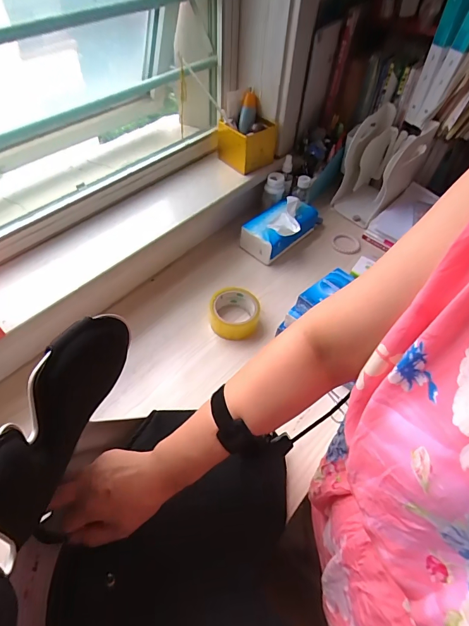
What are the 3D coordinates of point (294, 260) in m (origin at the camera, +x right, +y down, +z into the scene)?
(0.142, -0.124, 0.878)

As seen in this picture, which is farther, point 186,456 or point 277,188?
point 277,188

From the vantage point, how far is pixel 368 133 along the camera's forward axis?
3.084 ft

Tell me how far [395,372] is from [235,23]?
83.8 cm

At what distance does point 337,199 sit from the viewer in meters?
1.012

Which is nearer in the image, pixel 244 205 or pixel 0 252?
pixel 0 252

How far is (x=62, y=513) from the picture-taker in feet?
1.308

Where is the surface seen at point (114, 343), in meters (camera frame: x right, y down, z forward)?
(-0.106, 0.027, 0.328)

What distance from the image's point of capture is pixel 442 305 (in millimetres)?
259

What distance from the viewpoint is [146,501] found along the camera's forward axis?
412 mm

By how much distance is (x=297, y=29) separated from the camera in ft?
2.389

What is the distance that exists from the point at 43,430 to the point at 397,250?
32.0 cm

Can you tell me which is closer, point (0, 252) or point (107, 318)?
point (107, 318)

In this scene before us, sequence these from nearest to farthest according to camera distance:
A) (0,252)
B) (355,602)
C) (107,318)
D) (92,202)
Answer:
(107,318), (355,602), (0,252), (92,202)

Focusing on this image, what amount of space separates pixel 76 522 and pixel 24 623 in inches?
4.38

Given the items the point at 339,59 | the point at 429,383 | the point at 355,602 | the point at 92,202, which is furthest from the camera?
the point at 339,59

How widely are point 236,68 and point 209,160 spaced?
20.3 cm

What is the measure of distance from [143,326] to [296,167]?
0.552 meters

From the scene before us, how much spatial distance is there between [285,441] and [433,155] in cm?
92.1

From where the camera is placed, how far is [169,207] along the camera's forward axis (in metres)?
0.781

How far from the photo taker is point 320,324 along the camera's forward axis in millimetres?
365

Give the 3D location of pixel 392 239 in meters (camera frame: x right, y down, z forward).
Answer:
(0.380, -0.175, 0.886)

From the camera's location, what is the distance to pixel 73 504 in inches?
15.61
